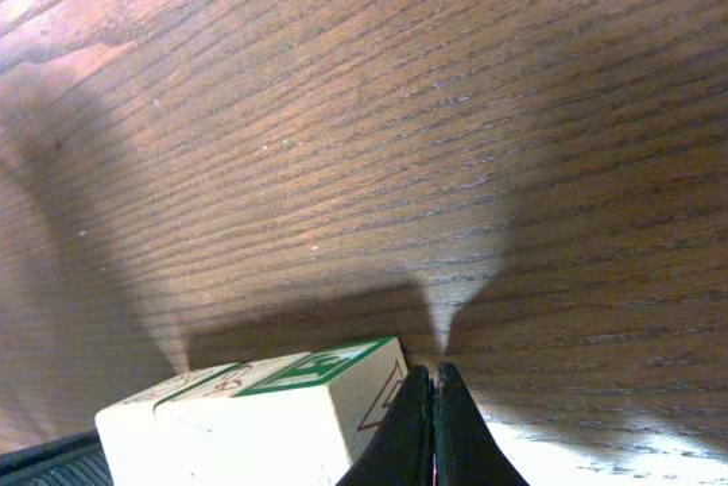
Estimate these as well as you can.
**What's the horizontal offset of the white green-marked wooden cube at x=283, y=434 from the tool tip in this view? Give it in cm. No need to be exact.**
3 cm to the left

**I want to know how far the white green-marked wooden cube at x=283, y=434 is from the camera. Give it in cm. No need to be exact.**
Around 9 cm

